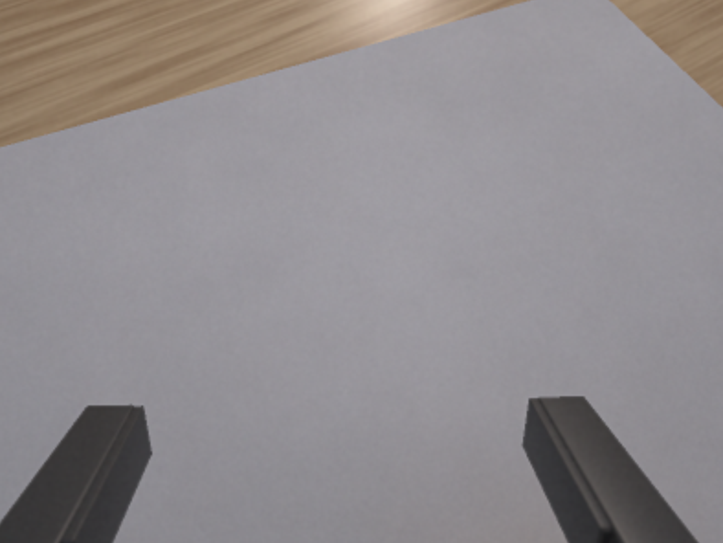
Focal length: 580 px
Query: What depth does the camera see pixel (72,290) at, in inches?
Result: 6 in
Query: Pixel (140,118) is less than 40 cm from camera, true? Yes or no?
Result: Yes
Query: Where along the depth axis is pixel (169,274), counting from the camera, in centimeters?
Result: 16 cm
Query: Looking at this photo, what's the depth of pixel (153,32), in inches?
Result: 9 in
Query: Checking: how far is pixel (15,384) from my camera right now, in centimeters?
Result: 14 cm
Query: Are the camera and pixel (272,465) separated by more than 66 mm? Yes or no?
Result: Yes
